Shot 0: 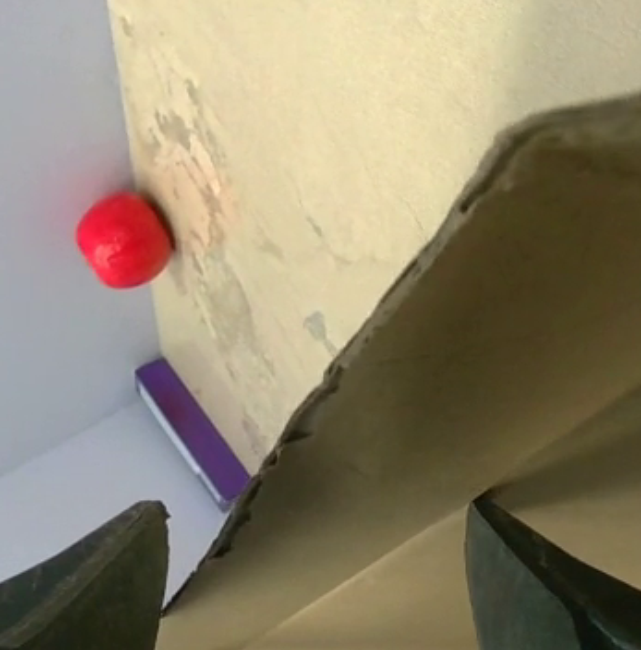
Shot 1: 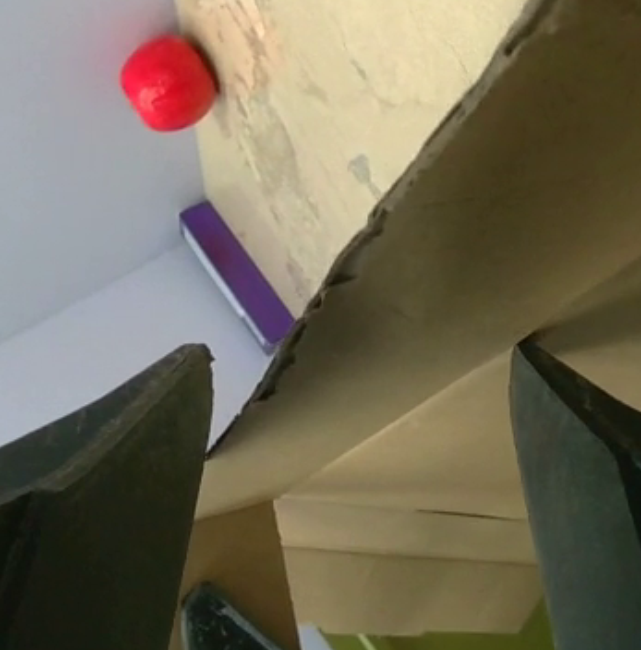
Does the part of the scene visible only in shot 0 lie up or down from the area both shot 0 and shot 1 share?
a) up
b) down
a

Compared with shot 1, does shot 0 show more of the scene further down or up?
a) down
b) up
b

